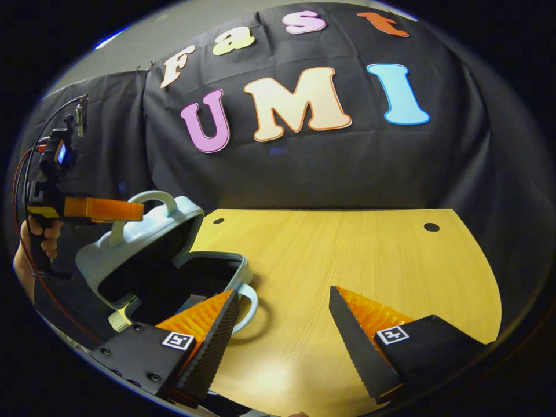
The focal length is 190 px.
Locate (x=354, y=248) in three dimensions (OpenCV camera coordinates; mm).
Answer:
(209, 123, 469)

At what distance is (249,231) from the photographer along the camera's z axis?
0.647 metres

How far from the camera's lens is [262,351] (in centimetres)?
23.2

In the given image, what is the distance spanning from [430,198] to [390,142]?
0.297 meters

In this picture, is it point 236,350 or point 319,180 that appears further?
point 319,180

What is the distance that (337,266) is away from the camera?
1.364 feet

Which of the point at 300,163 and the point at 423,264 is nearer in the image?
the point at 423,264

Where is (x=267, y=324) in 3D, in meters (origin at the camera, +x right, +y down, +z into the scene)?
(-0.021, 0.251, 0.290)

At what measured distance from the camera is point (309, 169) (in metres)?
0.670

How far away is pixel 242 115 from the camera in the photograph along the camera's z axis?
0.642 meters

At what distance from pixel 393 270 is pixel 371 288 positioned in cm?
8.1

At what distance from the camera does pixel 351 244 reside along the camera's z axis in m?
0.487

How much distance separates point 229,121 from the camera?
0.667 m

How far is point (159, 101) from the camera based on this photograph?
0.711 meters

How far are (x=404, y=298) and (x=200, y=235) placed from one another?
721 mm

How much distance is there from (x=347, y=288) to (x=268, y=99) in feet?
2.399

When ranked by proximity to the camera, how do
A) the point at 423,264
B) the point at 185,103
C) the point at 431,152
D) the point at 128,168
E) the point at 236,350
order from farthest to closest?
the point at 128,168, the point at 185,103, the point at 431,152, the point at 423,264, the point at 236,350

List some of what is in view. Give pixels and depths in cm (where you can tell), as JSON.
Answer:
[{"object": "wooden table", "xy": [351, 260], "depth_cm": 42.3}, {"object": "pale blue suitcase", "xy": [143, 238]}]
